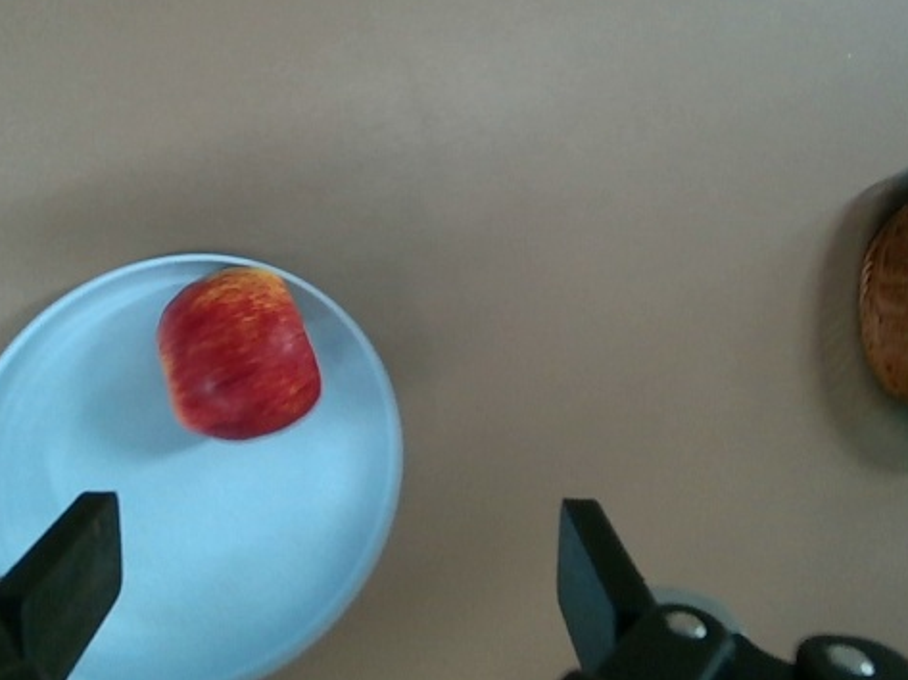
From the wrist camera, does the apple @ 242,377 show up left or right of the gripper?
=> left
How far does the arm still need to advance before the fingertips are even with the apple @ 242,377? (Unit: m)
=> 0.131
Quick one: in the hand's frame, is the apple @ 242,377 up or down from the tool line, and how far? (Unit: m) Positive means up.
=> 0.004
